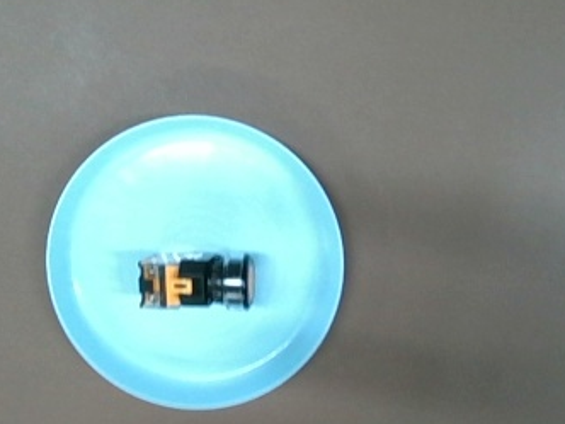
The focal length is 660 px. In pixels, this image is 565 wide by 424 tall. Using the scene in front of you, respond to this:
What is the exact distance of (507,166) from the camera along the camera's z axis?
0.423 m

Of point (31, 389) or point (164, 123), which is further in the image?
point (31, 389)

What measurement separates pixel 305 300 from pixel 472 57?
7.03 inches

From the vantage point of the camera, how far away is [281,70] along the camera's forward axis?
0.414 meters

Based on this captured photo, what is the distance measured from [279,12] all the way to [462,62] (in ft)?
0.373

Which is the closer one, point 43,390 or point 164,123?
point 164,123

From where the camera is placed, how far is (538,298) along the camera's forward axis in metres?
0.433

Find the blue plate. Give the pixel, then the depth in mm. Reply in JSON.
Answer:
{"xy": [194, 174], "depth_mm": 410}

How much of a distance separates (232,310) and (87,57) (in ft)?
0.595

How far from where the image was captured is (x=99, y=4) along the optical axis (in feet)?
1.336

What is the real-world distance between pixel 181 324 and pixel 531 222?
232mm

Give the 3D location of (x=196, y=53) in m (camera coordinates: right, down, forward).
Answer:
(-0.053, -0.095, 0.412)

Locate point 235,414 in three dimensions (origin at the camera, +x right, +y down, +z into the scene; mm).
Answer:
(-32, 138, 436)

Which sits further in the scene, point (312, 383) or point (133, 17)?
point (312, 383)

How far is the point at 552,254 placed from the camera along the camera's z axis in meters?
0.430

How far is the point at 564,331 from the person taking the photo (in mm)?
435

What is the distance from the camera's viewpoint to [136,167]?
16.09 inches

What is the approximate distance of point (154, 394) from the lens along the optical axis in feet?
1.363
